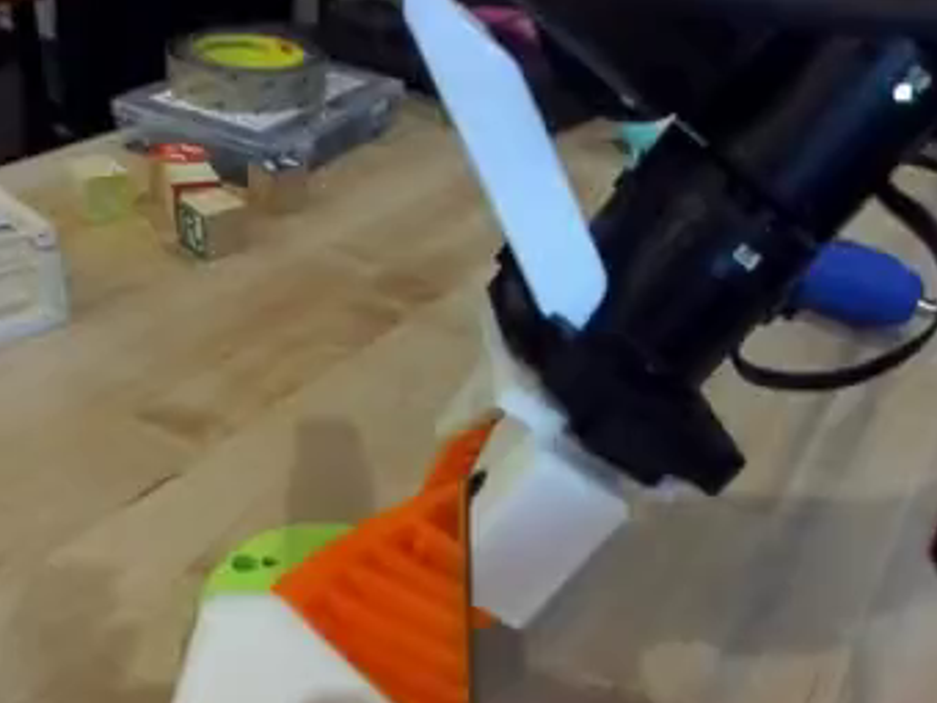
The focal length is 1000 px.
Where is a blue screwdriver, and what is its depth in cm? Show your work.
Position in the image: (852, 279)
Edges: (848, 324), (872, 248)
Size in the image = √((872 - 848)² + (324 - 248)²) = 80 px
True size ≈ 4.7 cm
Distance from the camera = focal length · true size / size in the image = 1000 · 4.7 / 80 = 58.8 cm
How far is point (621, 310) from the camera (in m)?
0.27
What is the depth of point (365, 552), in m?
0.14
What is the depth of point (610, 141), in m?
0.84
